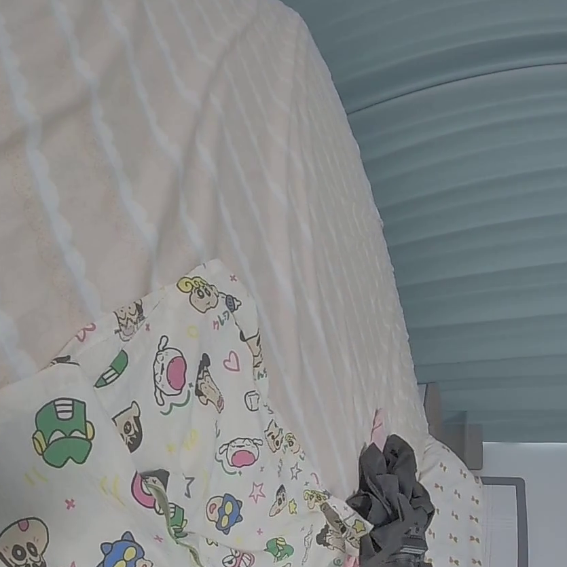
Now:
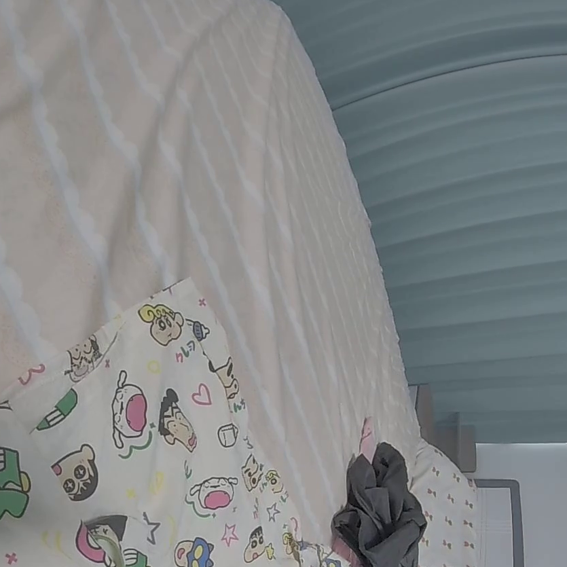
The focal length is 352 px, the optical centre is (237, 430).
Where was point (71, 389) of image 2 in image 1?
[122, 349]
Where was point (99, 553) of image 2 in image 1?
[151, 499]
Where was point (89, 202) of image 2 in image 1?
[141, 195]
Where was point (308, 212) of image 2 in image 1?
[325, 212]
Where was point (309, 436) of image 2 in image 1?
[325, 421]
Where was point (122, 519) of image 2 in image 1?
[165, 473]
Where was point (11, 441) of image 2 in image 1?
[80, 393]
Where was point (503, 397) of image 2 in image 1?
[510, 396]
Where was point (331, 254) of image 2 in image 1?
[346, 252]
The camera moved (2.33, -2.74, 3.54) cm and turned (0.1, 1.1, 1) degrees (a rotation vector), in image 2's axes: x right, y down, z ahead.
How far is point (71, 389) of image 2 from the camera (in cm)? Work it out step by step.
Same point in image 1: (122, 349)
Lens distortion: too large to triangulate
Estimated depth ~ 23.8 cm
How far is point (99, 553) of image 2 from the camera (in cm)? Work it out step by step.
Same point in image 1: (151, 499)
Lens distortion: too large to triangulate
Estimated depth ~ 22.0 cm
